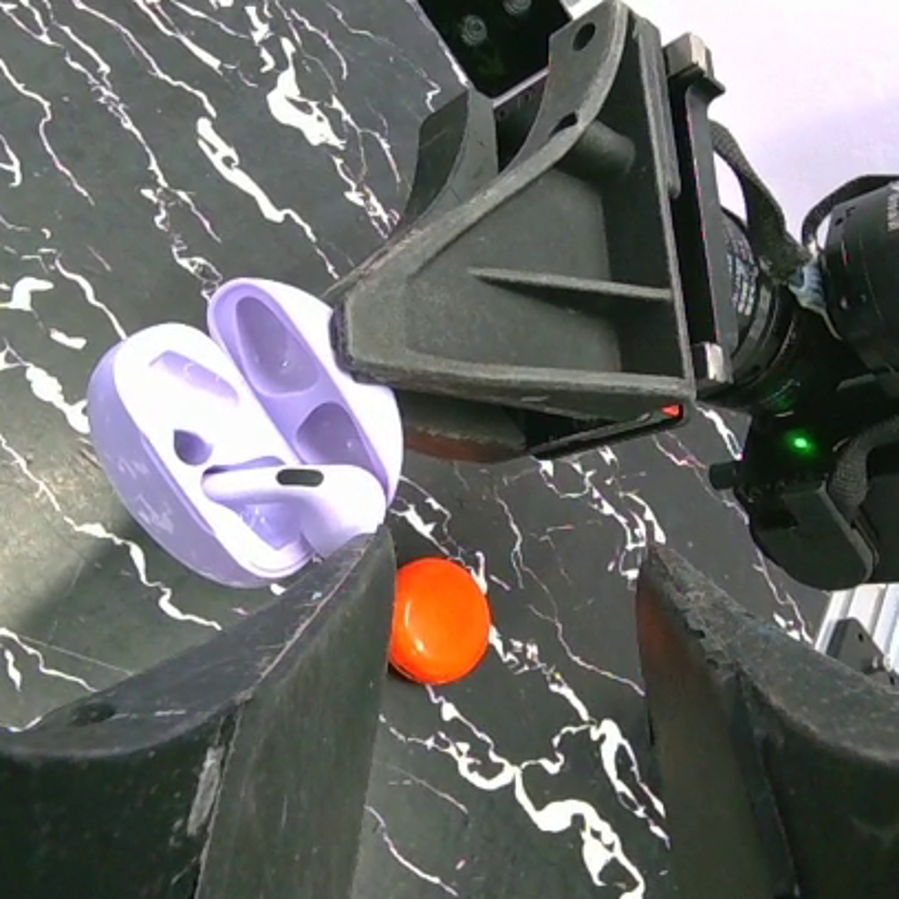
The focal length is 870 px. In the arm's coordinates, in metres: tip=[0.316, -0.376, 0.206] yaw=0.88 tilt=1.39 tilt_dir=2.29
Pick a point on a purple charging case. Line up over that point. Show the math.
Purple charging case: pixel (188, 404)
Where the gripper would land: (142, 699)
Gap right in the image ~ -0.051 m (measured parallel to the ground, though from here the point appears right of the landing spot)
Gap up in the image ~ 0.023 m
Image right, in the arm's axes = (cos(yaw), sin(yaw)) = (cos(0.88), sin(0.88)) = (0.637, 0.771)
Image up, in the arm's axes = (-sin(yaw), cos(yaw)) = (-0.771, 0.637)
Move = gap right * image right + gap up * image up = -0.051 * (0.637, 0.771) + 0.023 * (-0.771, 0.637) = (-0.050, -0.025) m
Goal = tip + move = (0.316, -0.376) + (-0.050, -0.025) = (0.266, -0.401) m
Length of the move = sqrt((-0.050)**2 + (-0.025)**2) = 0.056 m
Lined up before moving (within 0.02 m)? 0.056 >= 0.02, so no
